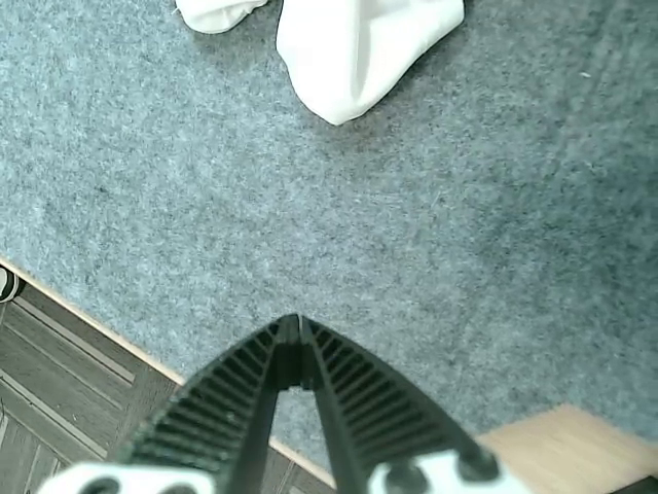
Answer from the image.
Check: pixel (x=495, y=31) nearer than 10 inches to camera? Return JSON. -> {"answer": true}
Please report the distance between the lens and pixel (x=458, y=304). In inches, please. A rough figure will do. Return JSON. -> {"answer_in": 8}
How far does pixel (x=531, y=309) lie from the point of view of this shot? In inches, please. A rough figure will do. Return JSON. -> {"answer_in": 8}
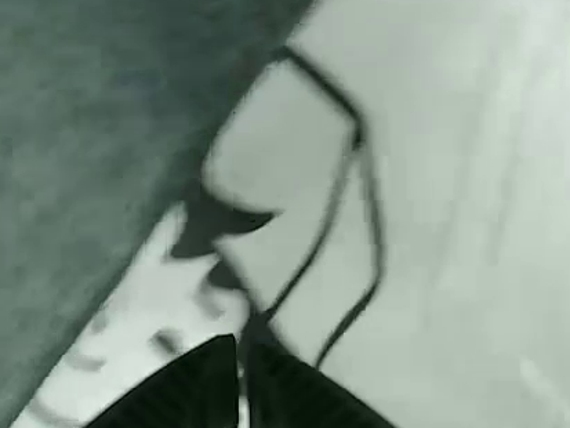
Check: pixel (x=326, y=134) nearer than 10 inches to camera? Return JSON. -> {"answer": true}
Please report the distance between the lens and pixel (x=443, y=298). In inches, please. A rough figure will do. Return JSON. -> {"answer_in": 7}
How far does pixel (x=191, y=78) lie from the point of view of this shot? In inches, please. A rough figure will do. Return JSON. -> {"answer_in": 7}
